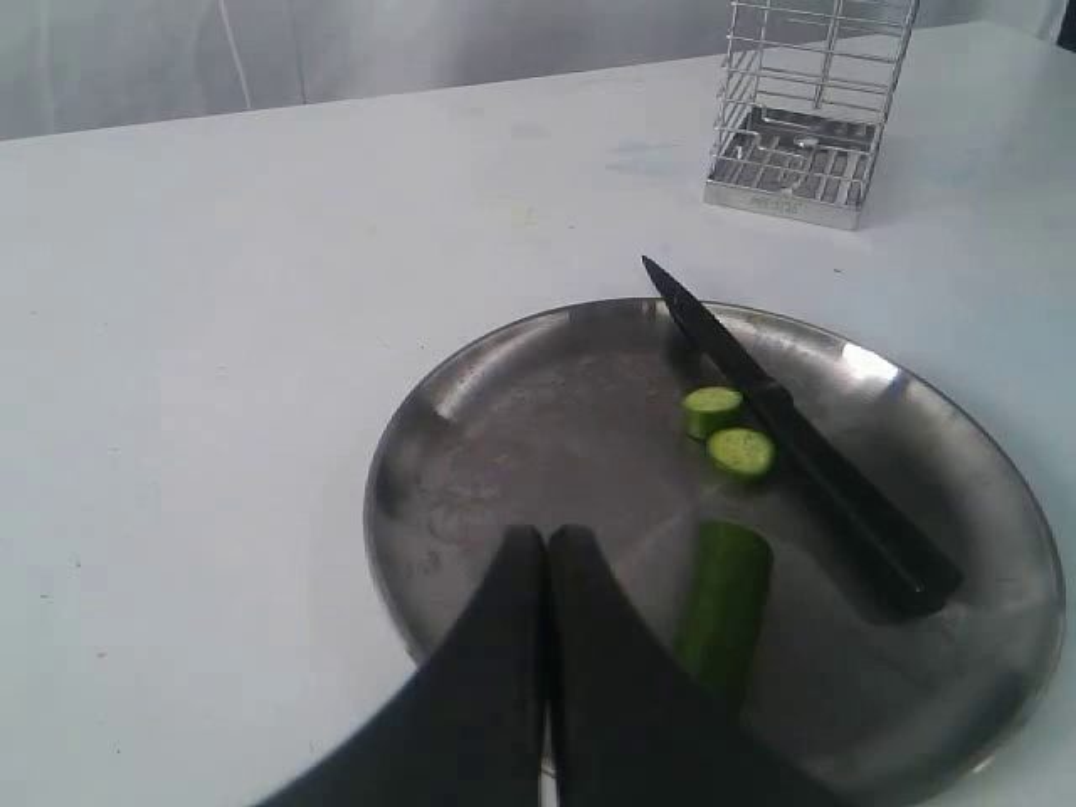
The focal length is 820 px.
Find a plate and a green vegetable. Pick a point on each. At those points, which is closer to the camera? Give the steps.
Plate: at (547, 427), depth ≈ 36.9 cm
Green vegetable: at (733, 559), depth ≈ 29.3 cm
Depths: 29.3 < 36.9
Closer to the camera: green vegetable
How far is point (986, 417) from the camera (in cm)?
38.1
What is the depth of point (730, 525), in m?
0.301
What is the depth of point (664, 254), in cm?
50.2
